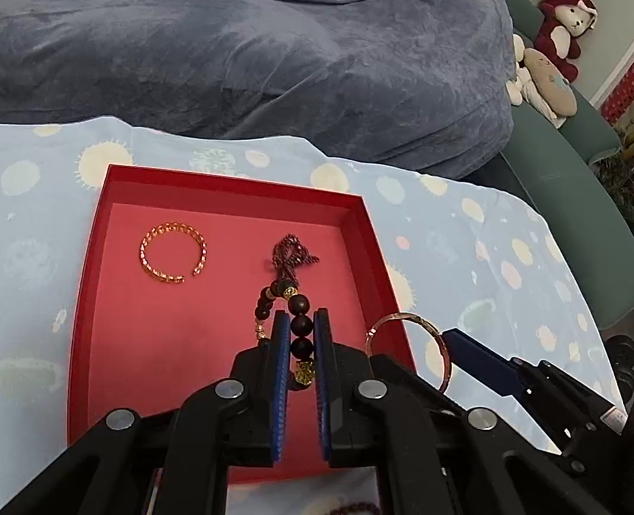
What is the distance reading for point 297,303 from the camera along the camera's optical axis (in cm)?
13.1

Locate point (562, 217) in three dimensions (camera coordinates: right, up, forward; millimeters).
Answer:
(761, 107, 912)

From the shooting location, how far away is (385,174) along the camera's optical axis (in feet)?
1.573

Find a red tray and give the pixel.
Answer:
[231, 192]

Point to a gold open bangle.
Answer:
(173, 251)

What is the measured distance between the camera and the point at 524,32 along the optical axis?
1.449m

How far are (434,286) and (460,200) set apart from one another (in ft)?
0.653

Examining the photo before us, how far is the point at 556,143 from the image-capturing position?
1.184m

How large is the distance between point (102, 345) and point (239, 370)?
191mm

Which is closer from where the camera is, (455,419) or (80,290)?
(455,419)

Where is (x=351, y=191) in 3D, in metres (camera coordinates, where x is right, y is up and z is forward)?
(0.042, 0.079, 0.426)

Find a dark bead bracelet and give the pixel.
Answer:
(301, 327)

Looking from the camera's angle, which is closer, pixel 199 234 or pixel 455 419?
pixel 455 419

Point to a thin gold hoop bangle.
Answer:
(416,341)

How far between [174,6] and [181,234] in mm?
688

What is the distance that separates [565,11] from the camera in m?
1.317

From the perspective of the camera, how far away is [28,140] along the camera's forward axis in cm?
28.0

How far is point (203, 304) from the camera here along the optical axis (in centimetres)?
27.7

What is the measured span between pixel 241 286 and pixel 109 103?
2.019ft

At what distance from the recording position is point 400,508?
0.047 m

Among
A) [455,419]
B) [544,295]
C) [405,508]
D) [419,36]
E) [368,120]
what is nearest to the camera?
[405,508]
